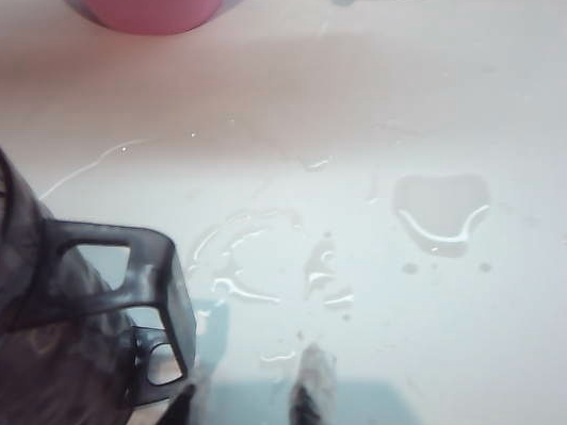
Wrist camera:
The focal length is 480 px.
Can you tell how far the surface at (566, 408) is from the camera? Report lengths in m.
approx. 0.159 m
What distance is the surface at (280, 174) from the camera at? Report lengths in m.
approx. 0.223 m
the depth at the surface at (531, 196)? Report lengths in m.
approx. 0.205 m
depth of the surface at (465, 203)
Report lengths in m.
approx. 0.206 m
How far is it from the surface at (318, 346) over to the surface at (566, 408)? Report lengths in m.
approx. 0.084 m
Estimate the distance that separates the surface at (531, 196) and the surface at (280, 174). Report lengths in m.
approx. 0.108 m
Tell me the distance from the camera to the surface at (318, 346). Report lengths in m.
approx. 0.177 m
